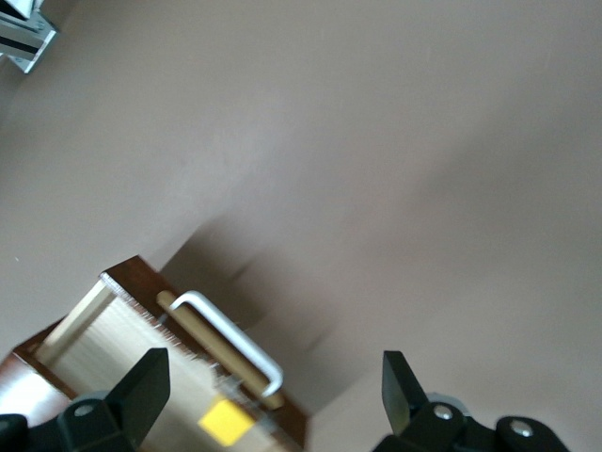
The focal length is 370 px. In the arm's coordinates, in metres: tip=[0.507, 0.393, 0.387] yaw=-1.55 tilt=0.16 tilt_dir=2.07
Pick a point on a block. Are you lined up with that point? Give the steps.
Block: pixel (229, 421)
Going straight down, the gripper lands at: (331, 217)
Error right in the picture ≈ -0.113 m
Error up in the picture ≈ -0.227 m
Picture right, in the arm's axes = (cos(yaw), sin(yaw)) = (cos(-1.55), sin(-1.55)) = (0.021, -1.000)
Picture up, in the arm's axes = (-sin(yaw), cos(yaw)) = (1.000, 0.021)
Move = error right · picture right + error up · picture up = -0.113 · (0.021, -1.000) + (-0.227) · (1.000, 0.021) = (-0.229, 0.108) m
New position = tip + move = (0.507, 0.393) + (-0.229, 0.108) = (0.278, 0.501) m
Length of the move = √((-0.229)² + 0.108²) = 0.253 m
Lined up (within 0.02 m)? 0.253 ≥ 0.02, so no
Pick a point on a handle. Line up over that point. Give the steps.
Handle: pixel (231, 330)
Going straight down, the gripper lands at: (331, 217)
Error right in the picture ≈ -0.110 m
Error up in the picture ≈ -0.115 m
Picture right, in the arm's axes = (cos(yaw), sin(yaw)) = (cos(-1.55), sin(-1.55)) = (0.021, -1.000)
Picture up, in the arm's axes = (-sin(yaw), cos(yaw)) = (1.000, 0.021)
Move = error right · picture right + error up · picture up = -0.110 · (0.021, -1.000) + (-0.115) · (1.000, 0.021) = (-0.117, 0.108) m
New position = tip + move = (0.507, 0.393) + (-0.117, 0.108) = (0.390, 0.501) m
Length of the move = √((-0.117)² + 0.108²) = 0.159 m
Lined up before moving (within 0.02 m)? 0.159 ≥ 0.02, so no
